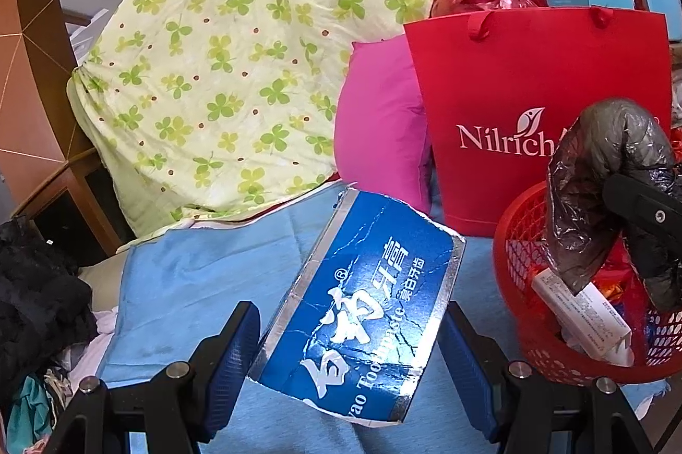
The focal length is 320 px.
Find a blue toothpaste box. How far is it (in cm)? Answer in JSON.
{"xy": [346, 344], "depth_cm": 9.2}
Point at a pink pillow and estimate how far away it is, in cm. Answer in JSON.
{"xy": [381, 139], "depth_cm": 55.7}
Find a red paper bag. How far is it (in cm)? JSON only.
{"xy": [506, 81], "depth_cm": 28.3}
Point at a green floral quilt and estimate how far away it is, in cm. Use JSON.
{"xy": [204, 95], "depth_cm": 97.7}
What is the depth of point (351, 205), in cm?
12.0
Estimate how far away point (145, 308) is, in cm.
64.0
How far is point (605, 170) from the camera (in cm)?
9.3
